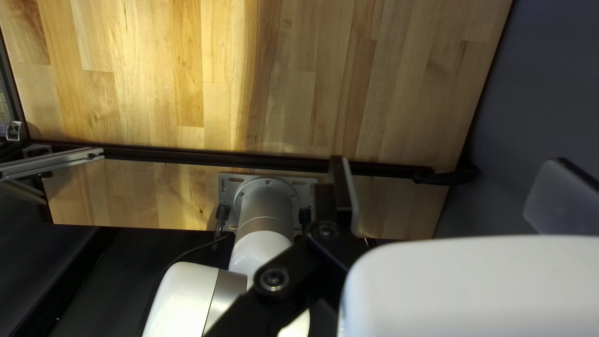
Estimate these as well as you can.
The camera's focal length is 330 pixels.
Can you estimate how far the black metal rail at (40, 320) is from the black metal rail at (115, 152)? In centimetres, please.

47.5

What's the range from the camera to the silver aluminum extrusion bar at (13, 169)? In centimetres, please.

47.5

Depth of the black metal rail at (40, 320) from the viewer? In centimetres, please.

73.1

